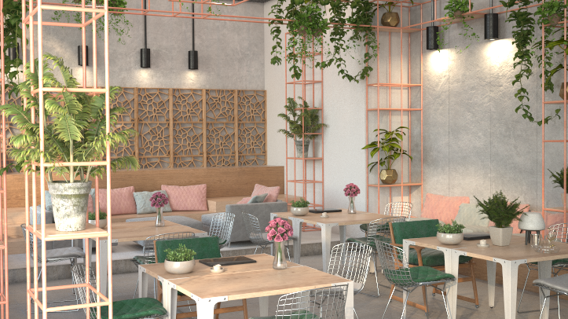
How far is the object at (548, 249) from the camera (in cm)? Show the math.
Endpoints: (536, 250), (559, 248)
Real size ≈ 20.2 cm
Apparent size = √((559 - 536)² + (250 - 248)²) = 23 px
Focal length ≈ 700 px
Depth = focal length × real size / apparent size = 700 × 20.2 / 23 = 614.8 cm
